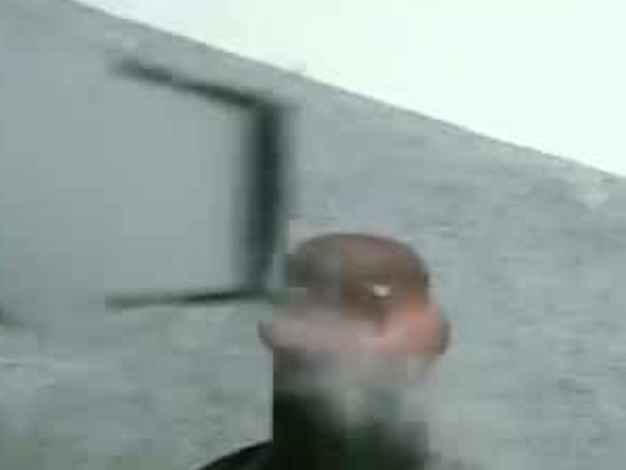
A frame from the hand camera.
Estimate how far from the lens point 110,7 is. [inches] 20.0 inches
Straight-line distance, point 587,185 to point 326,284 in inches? 13.9 inches
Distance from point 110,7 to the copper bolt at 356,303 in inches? 17.6 inches
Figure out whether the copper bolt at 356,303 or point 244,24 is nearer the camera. The copper bolt at 356,303
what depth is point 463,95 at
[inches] 17.9 inches
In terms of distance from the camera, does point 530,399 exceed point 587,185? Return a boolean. False
